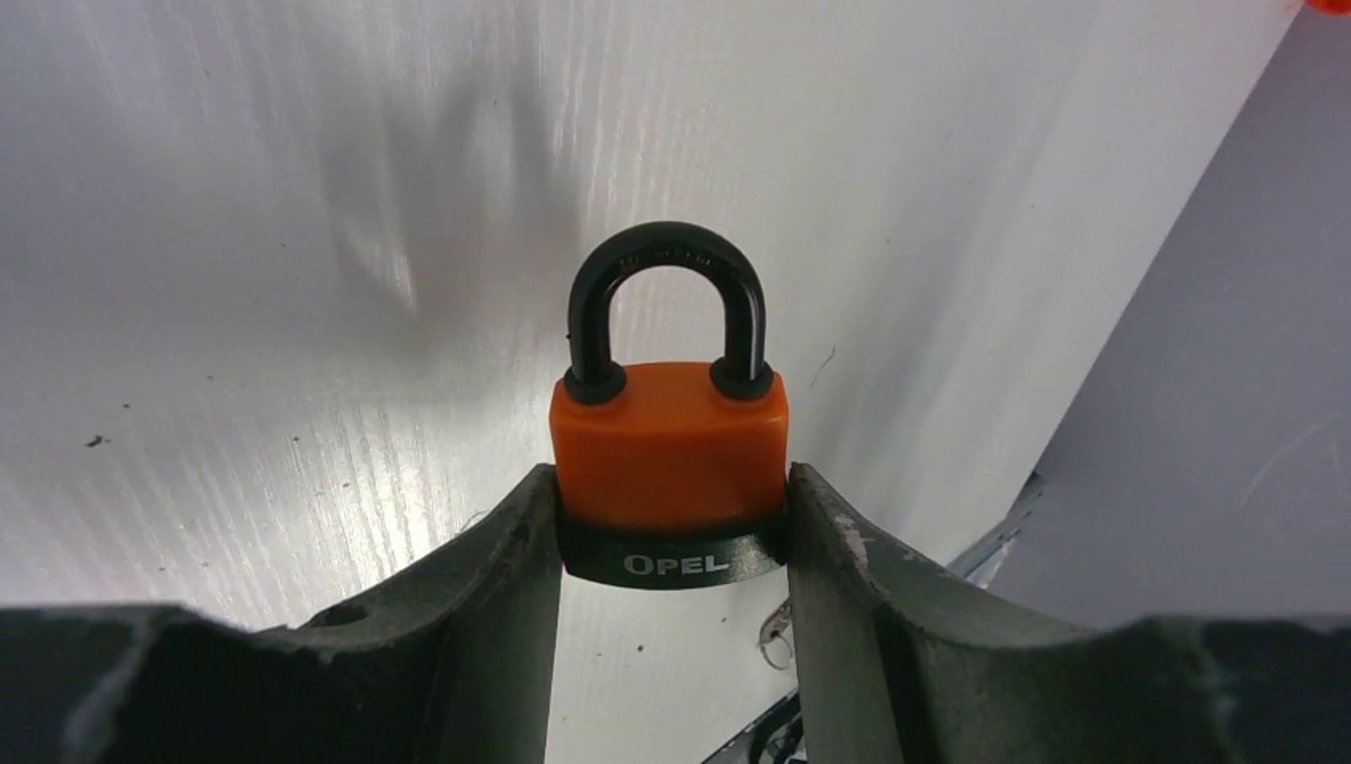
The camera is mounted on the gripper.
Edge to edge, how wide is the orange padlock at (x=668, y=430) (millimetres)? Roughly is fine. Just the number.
40
